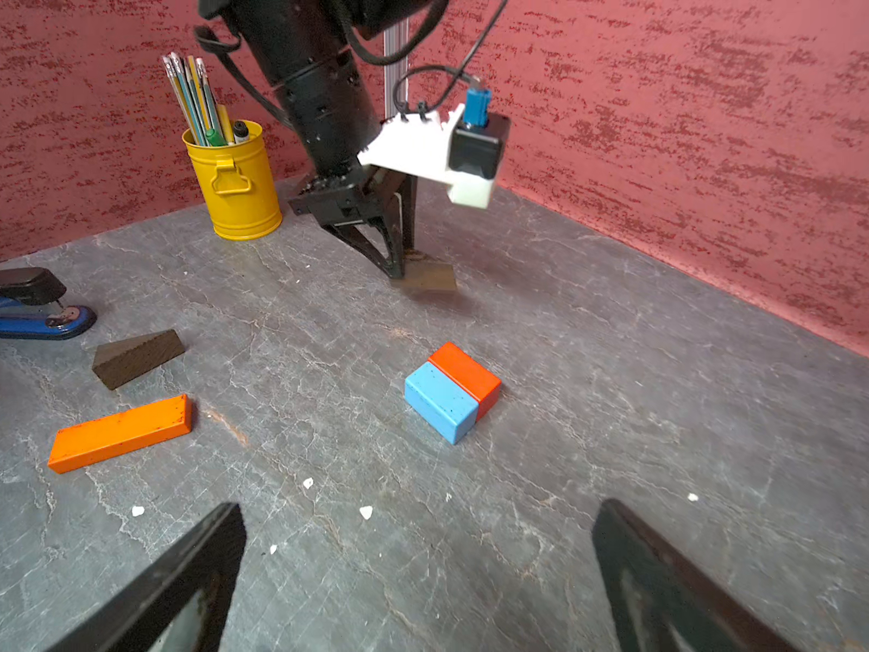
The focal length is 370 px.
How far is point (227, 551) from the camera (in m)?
0.087
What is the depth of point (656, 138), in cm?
45.6
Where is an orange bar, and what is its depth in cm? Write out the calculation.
Position in the image: (90, 442)
Opposite edges: (113, 414), (125, 452)
Span in the image = sqrt((125 - 113)^2 + (452 - 414)^2) = 40 px
True span: about 3.0 cm
Distance from the camera = focal length * true span / span in the image = 370 * 3.0 / 40 = 27.8 cm
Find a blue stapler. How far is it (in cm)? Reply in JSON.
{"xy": [4, 304], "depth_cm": 34.9}
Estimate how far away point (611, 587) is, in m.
0.087
